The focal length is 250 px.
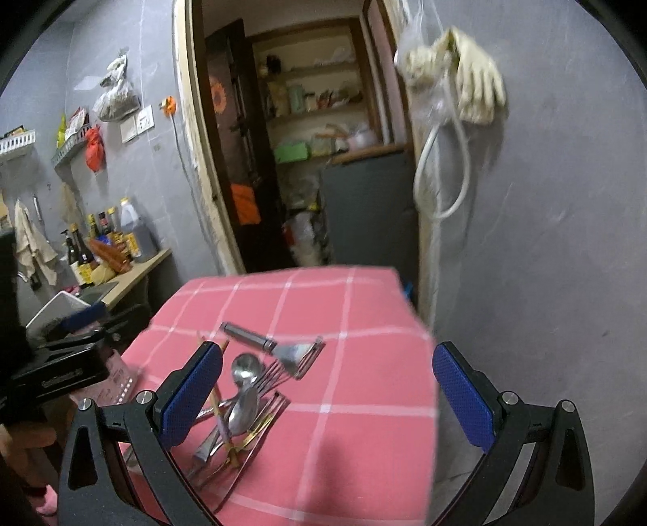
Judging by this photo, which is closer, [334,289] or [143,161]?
[334,289]

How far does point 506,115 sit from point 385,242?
86.0 cm

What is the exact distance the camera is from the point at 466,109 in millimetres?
411

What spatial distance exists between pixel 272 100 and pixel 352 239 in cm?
139.5

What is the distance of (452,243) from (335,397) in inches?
28.72

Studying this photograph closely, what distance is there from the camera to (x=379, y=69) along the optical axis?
1.298 metres

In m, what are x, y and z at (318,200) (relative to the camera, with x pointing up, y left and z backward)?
(0.529, 0.046, -1.754)

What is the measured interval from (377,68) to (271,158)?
3.427 ft

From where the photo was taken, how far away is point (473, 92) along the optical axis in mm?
349

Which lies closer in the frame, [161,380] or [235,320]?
[161,380]

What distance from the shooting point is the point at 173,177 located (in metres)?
0.692

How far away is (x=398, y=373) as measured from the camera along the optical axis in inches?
9.05

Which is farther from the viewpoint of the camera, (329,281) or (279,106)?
(279,106)

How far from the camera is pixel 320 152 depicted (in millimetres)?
1780

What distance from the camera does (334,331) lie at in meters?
0.307

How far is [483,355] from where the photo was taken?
66.5 centimetres

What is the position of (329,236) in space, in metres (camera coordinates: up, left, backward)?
(0.174, -0.023, -1.180)
